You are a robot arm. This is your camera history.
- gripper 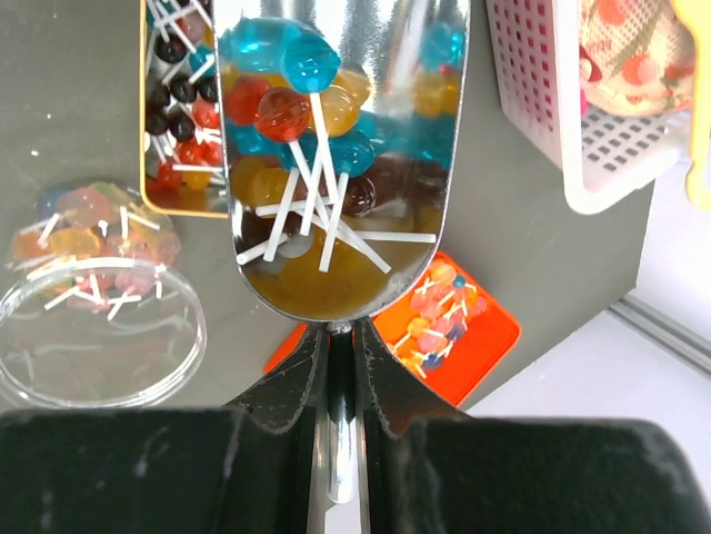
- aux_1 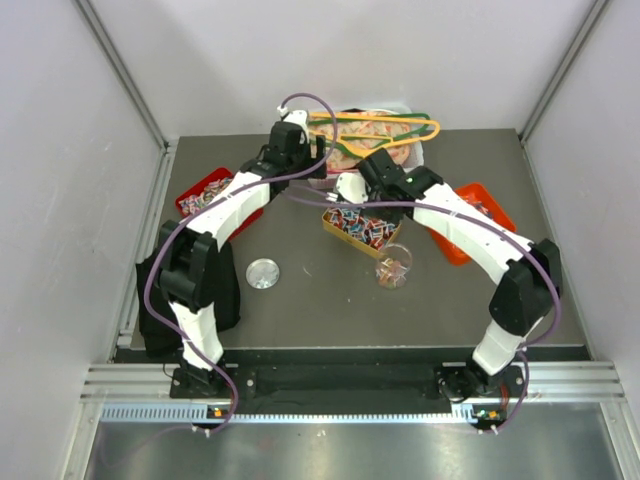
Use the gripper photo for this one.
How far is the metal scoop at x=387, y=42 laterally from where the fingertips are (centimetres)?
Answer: 1.2 centimeters right
